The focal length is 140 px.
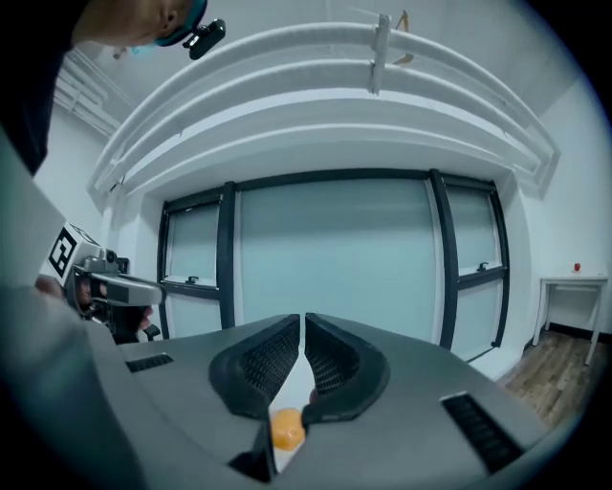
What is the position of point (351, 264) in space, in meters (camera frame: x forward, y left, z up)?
(0.995, -0.321, -0.157)

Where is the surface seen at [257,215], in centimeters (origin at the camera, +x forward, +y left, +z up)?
(114.0, 39.7, 21.9)

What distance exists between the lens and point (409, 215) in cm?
97.1

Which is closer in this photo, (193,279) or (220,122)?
(220,122)

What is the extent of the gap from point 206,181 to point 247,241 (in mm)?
643

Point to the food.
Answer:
(286, 429)

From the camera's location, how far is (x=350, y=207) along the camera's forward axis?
1.047 meters

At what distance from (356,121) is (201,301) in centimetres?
186.4

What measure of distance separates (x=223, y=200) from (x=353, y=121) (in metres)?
1.147

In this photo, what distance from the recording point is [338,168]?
102.7cm

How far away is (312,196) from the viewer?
1.096 m

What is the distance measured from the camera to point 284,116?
754mm

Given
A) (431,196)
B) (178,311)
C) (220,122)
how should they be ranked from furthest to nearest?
(178,311) → (431,196) → (220,122)

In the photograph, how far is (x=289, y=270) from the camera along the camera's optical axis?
1048mm

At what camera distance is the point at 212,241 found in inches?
44.96

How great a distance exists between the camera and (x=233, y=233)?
1118 mm

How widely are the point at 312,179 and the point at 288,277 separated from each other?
2.537ft

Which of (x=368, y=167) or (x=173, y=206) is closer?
(x=368, y=167)
